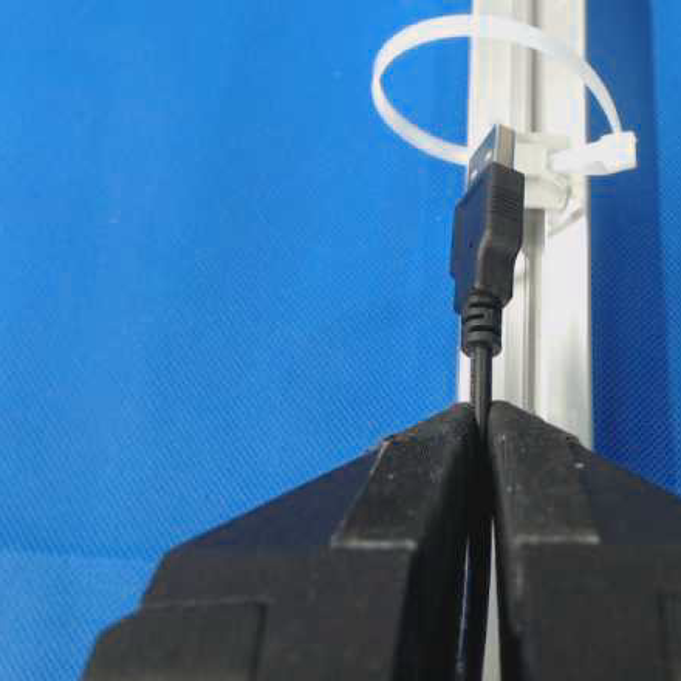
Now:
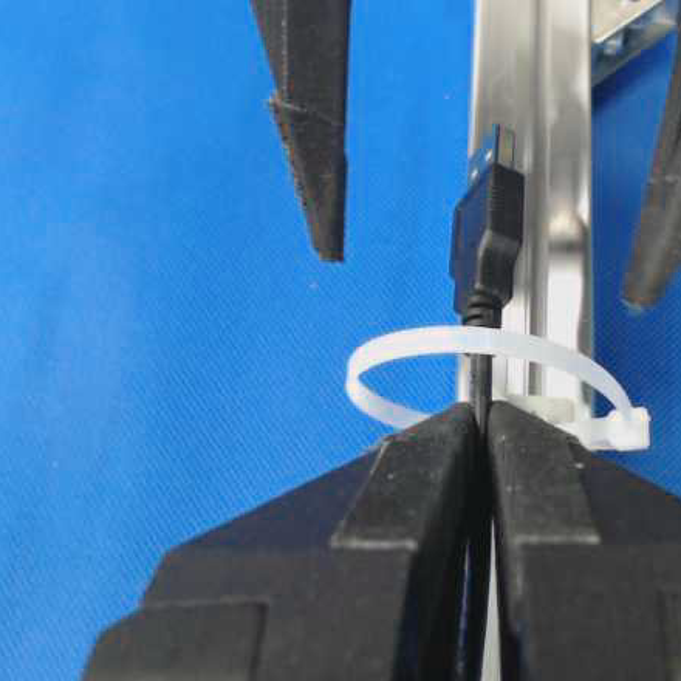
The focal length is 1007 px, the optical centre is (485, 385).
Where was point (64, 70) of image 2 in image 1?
out of view
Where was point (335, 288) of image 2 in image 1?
[357, 78]
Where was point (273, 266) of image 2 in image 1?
[301, 61]
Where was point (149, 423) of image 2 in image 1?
[195, 189]
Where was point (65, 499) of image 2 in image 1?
[124, 250]
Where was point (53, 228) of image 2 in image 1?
[104, 31]
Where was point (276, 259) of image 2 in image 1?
[304, 54]
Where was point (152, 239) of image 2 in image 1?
[193, 39]
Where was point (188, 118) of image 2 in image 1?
out of view
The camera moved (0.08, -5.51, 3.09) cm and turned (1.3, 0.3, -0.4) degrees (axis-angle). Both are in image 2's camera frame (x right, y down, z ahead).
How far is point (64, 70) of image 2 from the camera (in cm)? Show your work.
In image 1: out of view, so can't triangulate
Depth ≈ 27.8 cm
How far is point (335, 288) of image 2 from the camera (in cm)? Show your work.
In image 1: (357, 78)
Lens distortion: small
Without the rotation = (357, 78) rotated by (-1.3, -0.3, 0.4) degrees = (355, 102)
Shift in y = 102 − 288 = -186 px
Pixels from centre = 102 − 385 = -283 px
Depth = (focal length × move down − pixels from centre × move ahead) / shift = (1007 × (-5.51) − (-283) × 3.09) / (-186) = (-5548.57 − (-874.47)) / (-186) = -4674.1 / (-186) = 25.1 cm
